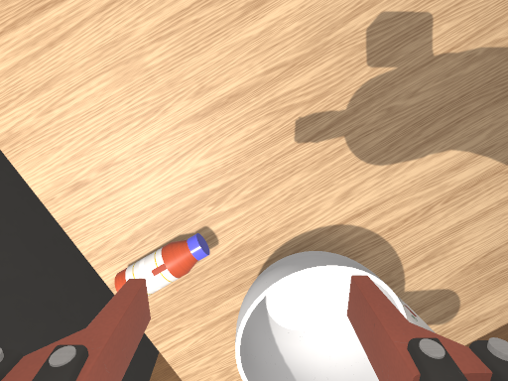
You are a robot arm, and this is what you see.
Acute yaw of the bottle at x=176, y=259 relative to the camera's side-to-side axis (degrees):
30 deg
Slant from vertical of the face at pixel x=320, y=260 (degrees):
3 deg
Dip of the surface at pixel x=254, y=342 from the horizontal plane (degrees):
65 deg
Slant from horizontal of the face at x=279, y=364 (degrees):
65 deg
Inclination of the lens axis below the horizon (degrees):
77 deg
